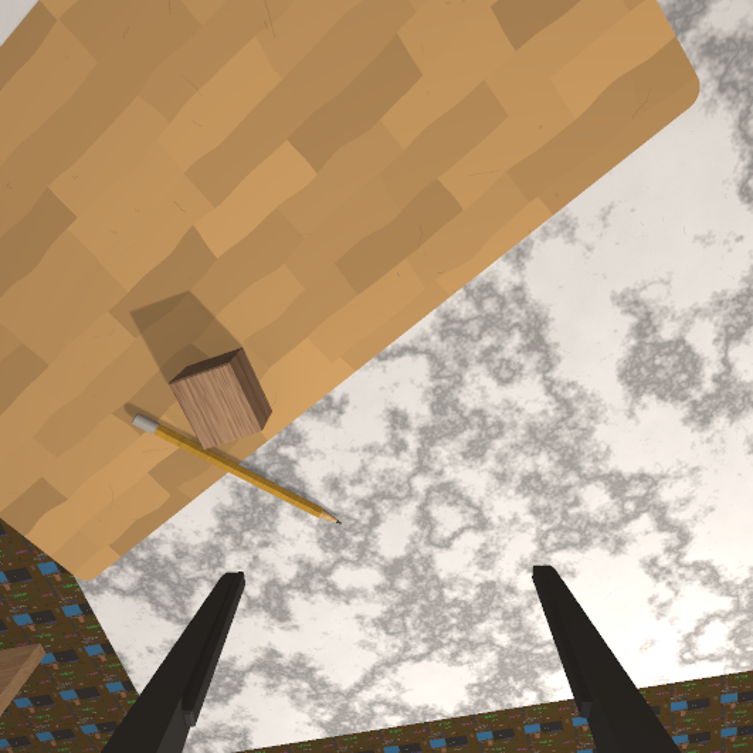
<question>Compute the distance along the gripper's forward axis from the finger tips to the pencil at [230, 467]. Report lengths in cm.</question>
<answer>20.3 cm more.</answer>
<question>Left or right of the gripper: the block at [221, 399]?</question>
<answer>That's left.</answer>
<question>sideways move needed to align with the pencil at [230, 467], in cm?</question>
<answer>It's 10.3 cm to the left.</answer>
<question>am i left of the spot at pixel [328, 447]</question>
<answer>no</answer>
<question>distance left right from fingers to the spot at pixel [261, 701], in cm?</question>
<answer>I'd say 10.4 cm to the left.</answer>
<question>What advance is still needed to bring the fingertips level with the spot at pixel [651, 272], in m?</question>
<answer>The spot at pixel [651, 272]: 0.209 m.</answer>
